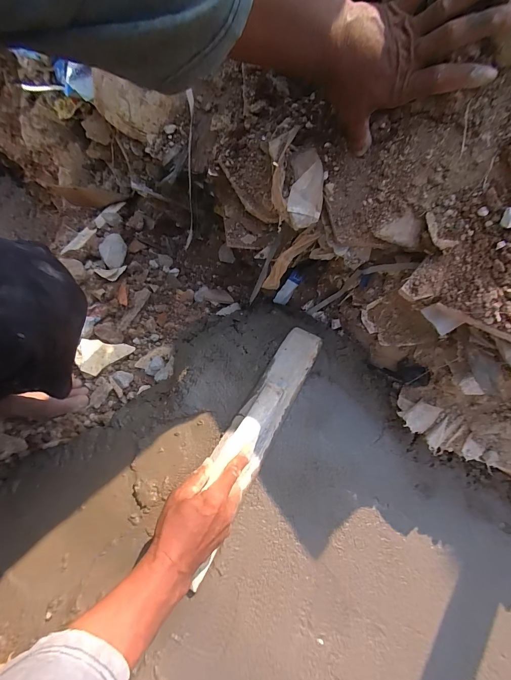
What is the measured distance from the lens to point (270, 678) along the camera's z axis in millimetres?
375

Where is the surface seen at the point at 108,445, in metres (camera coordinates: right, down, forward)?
(-0.231, 0.167, 0.488)

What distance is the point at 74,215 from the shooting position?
76.4 cm

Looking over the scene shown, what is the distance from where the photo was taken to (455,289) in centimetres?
33.5

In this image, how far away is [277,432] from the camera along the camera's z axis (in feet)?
1.54

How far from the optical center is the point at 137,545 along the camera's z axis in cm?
43.3

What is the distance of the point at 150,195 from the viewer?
58.6 centimetres

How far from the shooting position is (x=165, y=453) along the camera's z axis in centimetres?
47.4

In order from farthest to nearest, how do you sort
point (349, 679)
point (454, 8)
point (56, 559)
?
1. point (56, 559)
2. point (349, 679)
3. point (454, 8)

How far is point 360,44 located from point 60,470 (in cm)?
63.2

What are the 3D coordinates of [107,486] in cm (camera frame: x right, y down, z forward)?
(-21.9, 21.7, 45.9)

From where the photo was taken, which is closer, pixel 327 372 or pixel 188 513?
pixel 188 513

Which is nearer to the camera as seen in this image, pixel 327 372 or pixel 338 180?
pixel 338 180

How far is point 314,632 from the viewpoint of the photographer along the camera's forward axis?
39.3cm

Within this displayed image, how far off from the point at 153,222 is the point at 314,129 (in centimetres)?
41.8

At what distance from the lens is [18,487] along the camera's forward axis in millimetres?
459

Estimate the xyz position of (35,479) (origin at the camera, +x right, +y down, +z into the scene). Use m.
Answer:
(-0.327, 0.207, 0.461)

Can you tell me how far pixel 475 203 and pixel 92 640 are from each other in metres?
0.54

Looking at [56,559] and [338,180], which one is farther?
[56,559]

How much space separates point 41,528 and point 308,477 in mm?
387

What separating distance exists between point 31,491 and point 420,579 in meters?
0.55

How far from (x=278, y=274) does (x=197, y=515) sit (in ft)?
1.09

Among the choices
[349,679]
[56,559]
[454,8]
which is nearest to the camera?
[454,8]
